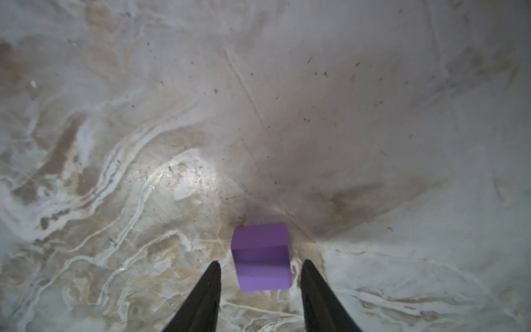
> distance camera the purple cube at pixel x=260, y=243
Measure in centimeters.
approximately 9.3 cm
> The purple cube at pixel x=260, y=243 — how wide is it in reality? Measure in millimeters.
approximately 28 mm
